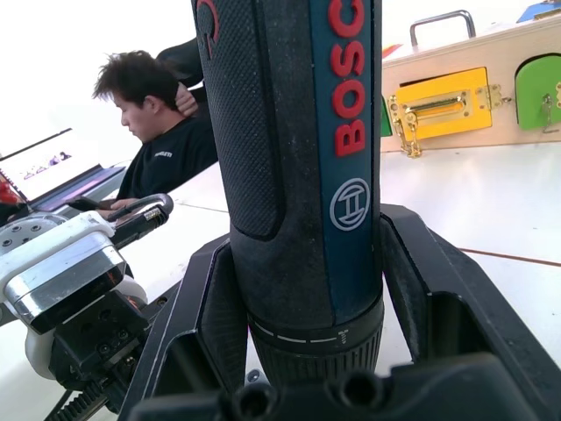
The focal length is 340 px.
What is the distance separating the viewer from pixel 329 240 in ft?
0.22

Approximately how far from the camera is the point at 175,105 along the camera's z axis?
38.54 inches

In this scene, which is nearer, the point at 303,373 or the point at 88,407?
the point at 303,373

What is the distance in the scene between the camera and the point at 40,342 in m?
0.17

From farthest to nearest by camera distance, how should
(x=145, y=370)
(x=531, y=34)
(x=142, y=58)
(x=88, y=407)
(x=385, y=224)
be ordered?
(x=142, y=58)
(x=531, y=34)
(x=88, y=407)
(x=385, y=224)
(x=145, y=370)

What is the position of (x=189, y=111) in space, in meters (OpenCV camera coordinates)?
(-0.267, -0.281, 0.990)

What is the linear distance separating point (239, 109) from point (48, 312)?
12.1 centimetres

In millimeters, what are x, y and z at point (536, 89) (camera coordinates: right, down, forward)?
(245, -114, 325)

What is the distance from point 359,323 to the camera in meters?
0.08

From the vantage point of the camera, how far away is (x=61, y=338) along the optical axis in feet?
0.53

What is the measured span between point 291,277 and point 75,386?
0.16 meters

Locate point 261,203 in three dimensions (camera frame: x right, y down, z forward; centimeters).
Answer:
(-0.4, -0.1, 6.7)

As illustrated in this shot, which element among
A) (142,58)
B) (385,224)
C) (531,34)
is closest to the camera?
(385,224)

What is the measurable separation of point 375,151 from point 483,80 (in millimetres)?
359

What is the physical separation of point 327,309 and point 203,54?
58mm

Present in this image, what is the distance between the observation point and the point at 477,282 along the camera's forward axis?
0.06m

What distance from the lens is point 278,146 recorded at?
0.06 m

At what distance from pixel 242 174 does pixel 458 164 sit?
381mm

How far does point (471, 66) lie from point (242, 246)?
0.38 meters

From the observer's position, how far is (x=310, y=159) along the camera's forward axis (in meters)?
0.06

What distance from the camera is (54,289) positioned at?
13.1cm

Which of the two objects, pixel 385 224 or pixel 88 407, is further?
pixel 88 407

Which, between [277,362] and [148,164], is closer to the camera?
[277,362]
